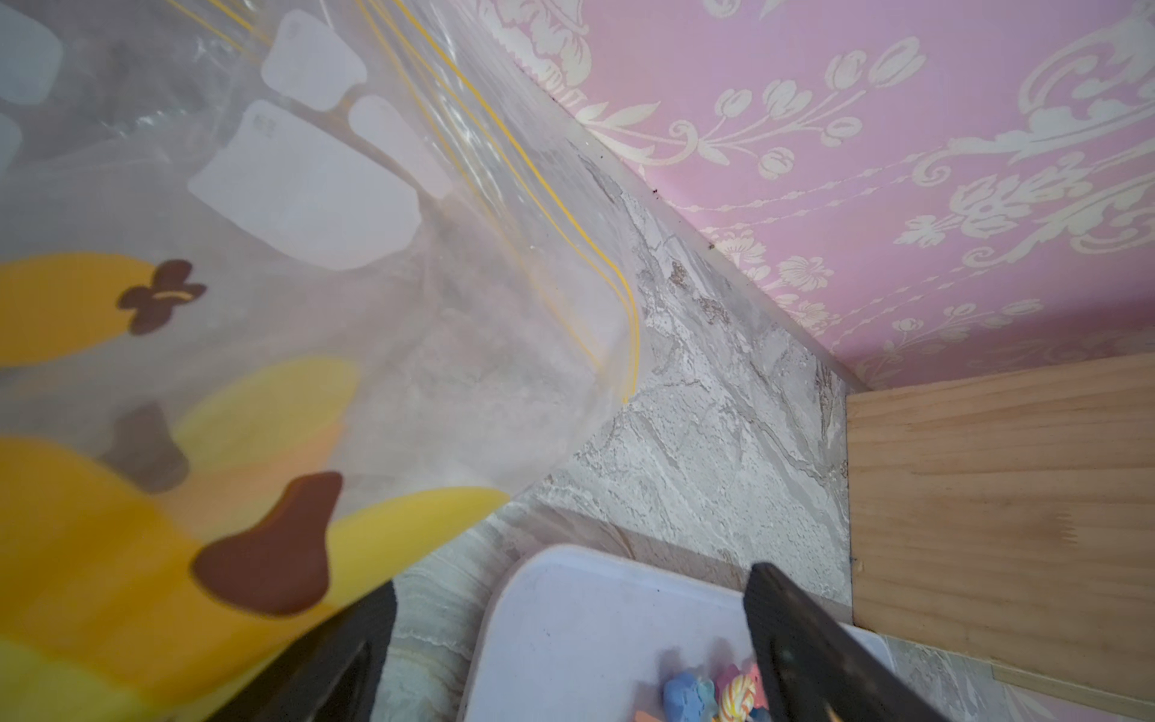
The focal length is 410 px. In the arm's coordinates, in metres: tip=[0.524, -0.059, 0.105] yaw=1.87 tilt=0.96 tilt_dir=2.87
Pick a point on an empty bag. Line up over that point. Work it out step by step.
Empty bag: at (311, 249)
Going straight down, the gripper lands at: (446, 545)
Offset right in the picture ~ -0.061 m
Offset up in the picture ~ 0.102 m
Picture right, in the arm's axes = (cos(yaw), sin(yaw)) = (cos(1.87), sin(1.87)) = (-0.295, 0.956)
Picture up, in the arm's axes = (-sin(yaw), cos(yaw)) = (-0.956, -0.295)
Move = offset right * picture right + offset up * picture up = -0.061 * (-0.295, 0.956) + 0.102 * (-0.956, -0.295) = (-0.080, -0.088) m
Goal = tip + move = (0.524, -0.059) + (-0.080, -0.088) = (0.444, -0.147) m
Length of the move = sqrt((-0.080)**2 + (-0.088)**2) = 0.119 m
Lined up before moving (within 0.02 m)? 0.119 >= 0.02, so no
